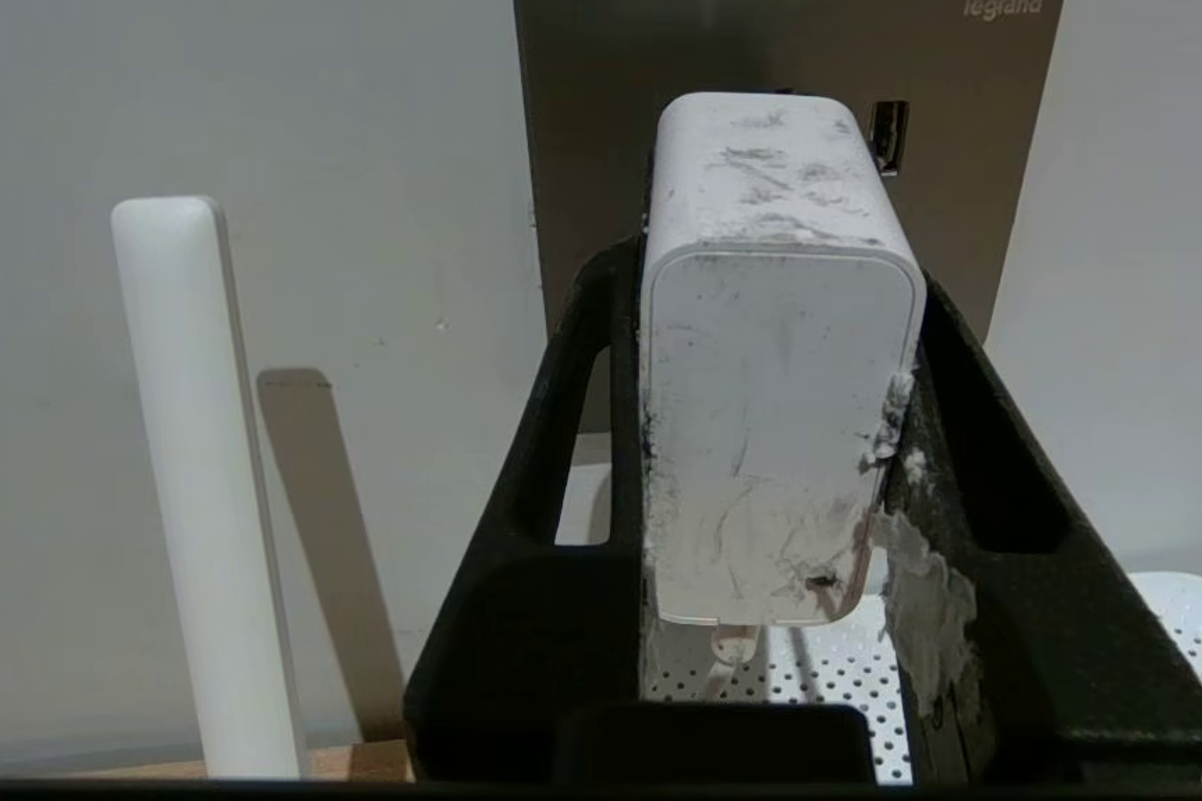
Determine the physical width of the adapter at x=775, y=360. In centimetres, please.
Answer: around 3.1 centimetres
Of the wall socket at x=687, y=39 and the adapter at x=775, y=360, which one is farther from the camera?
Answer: the wall socket
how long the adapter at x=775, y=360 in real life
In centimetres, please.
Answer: around 7.3 centimetres
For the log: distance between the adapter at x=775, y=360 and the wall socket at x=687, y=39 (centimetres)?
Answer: around 6.7 centimetres
